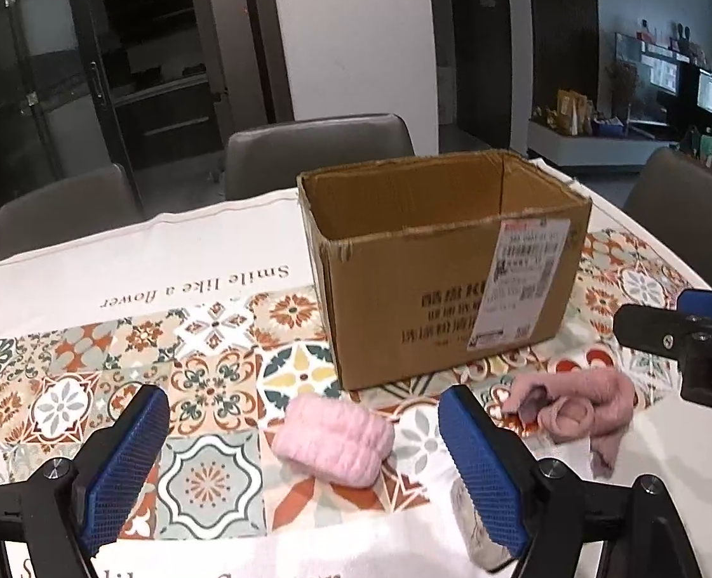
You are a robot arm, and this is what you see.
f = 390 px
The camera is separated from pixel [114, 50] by 2568 millimeters.
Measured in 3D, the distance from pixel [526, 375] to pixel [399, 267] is 157 millimeters.
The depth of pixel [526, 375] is 313 millimeters.
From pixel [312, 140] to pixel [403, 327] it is 527 millimeters.
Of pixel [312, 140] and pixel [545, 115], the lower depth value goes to pixel [312, 140].
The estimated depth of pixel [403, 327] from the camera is 300 millimeters.
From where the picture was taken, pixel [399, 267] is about 265 millimeters away.
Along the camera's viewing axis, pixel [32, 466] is 256 millimeters out.
